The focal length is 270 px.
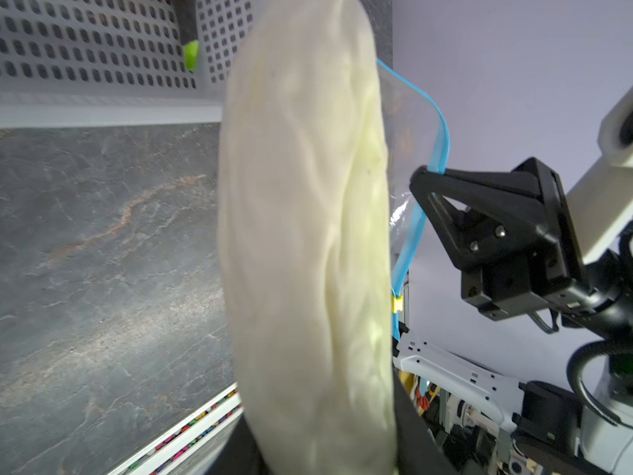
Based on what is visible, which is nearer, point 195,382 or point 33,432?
point 33,432

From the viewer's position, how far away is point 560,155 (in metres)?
0.524

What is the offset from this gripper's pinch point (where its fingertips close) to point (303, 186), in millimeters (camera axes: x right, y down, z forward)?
(-4, -59, -45)

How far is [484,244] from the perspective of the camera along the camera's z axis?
182 mm

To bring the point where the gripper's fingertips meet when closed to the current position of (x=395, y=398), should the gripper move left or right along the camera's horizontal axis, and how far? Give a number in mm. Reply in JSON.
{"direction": "right", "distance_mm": 21}

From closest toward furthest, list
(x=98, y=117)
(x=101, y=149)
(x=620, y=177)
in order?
(x=620, y=177), (x=98, y=117), (x=101, y=149)

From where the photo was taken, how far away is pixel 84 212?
0.277 meters

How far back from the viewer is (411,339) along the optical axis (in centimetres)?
49.6

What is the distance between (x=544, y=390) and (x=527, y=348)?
0.339m

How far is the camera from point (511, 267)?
0.578 feet

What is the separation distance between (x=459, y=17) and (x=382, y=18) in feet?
0.537

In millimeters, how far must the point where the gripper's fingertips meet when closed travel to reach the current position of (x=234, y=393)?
413

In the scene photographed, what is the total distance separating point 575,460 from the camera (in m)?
0.331

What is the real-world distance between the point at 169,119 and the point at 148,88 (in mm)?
108

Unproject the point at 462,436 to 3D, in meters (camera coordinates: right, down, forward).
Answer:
(0.428, 0.541, 0.775)

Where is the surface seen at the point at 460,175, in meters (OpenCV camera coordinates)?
(0.096, -0.039, 0.176)

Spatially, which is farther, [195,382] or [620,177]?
[195,382]

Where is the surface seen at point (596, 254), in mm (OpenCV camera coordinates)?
(161, 9, 149)

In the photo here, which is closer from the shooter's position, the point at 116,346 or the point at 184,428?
the point at 116,346

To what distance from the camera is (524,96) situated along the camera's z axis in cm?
53.5

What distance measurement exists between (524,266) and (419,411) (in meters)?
0.147

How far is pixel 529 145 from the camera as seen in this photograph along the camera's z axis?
55.0 centimetres

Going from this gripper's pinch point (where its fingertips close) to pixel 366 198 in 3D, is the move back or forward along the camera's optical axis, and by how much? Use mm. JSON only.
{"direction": "back", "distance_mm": 40}

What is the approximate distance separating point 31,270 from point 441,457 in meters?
0.355

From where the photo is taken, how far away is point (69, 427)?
29.2 centimetres

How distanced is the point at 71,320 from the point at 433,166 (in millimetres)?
369

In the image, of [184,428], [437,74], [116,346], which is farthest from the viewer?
[437,74]
